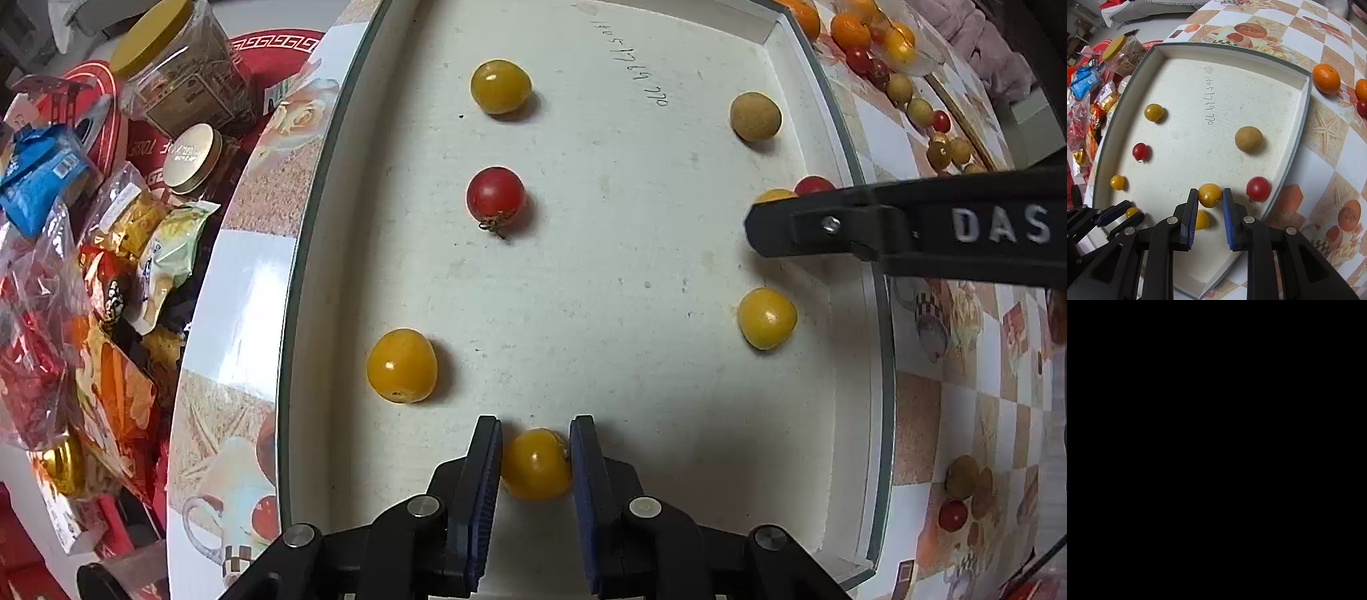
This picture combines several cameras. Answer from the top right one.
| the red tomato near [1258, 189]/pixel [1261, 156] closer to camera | the red tomato near [1258, 189] |
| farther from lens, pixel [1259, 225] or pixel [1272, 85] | pixel [1272, 85] |
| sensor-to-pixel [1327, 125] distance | 127 millimeters |
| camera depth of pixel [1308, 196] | 124 millimeters |
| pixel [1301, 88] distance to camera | 131 millimeters |
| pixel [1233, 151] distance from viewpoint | 143 millimeters |
